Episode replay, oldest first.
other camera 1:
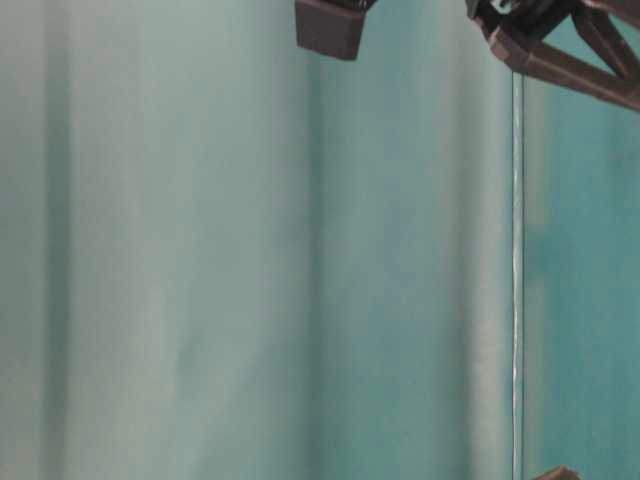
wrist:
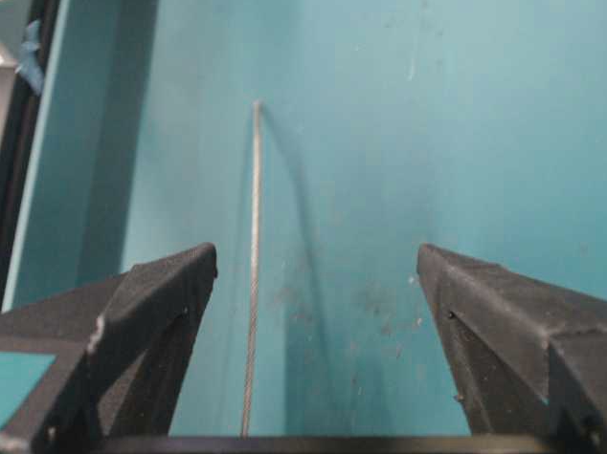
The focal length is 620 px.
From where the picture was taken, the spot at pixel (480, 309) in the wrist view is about 10.9 centimetres away.
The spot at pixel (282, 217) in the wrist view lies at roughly 21.1 centimetres from the camera.
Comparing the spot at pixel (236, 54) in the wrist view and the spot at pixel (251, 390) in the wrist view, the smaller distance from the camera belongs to the spot at pixel (251, 390) in the wrist view.
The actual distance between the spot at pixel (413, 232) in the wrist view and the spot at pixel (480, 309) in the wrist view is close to 10.2 centimetres.
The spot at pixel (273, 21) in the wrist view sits 23.4 centimetres from the camera.
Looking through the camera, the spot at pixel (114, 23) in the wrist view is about 23.2 centimetres away.
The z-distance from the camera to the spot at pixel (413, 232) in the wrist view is 21.0 centimetres.
